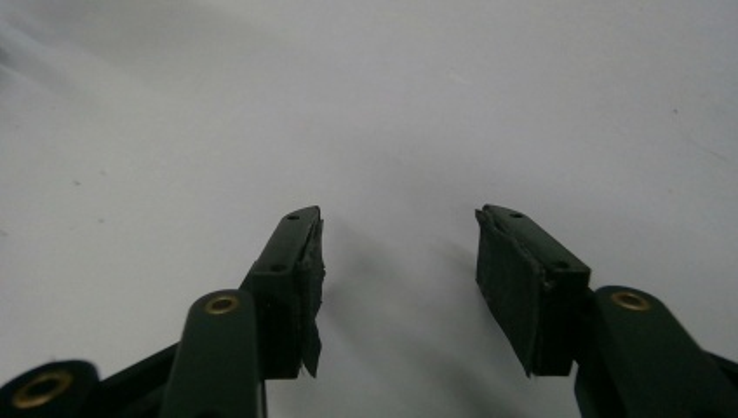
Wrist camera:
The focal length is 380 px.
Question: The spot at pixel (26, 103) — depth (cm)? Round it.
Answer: 16 cm

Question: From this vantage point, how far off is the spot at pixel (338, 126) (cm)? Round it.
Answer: 14 cm

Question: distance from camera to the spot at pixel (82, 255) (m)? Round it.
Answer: 0.13 m

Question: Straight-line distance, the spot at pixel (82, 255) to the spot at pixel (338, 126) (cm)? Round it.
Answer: 10 cm

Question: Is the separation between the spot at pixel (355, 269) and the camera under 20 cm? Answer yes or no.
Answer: yes

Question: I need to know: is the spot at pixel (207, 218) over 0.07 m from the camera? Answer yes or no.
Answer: yes

